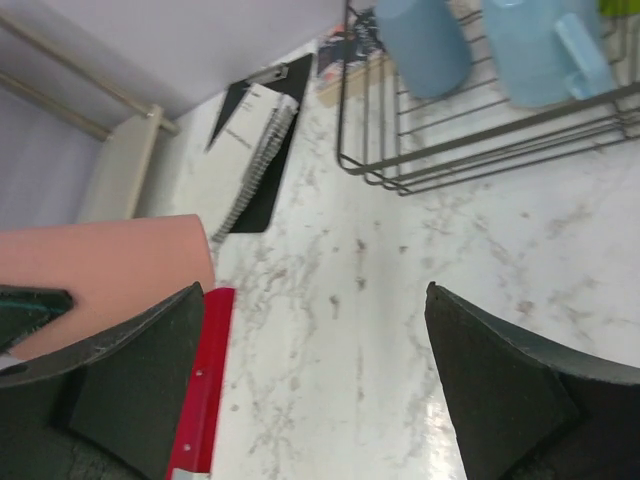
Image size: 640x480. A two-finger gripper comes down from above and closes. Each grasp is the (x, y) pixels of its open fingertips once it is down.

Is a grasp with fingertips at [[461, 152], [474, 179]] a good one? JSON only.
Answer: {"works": true}

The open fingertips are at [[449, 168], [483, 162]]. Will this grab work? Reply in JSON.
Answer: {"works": false, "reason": "too_narrow"}

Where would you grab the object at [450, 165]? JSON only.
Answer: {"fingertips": [[463, 152], [474, 177]]}

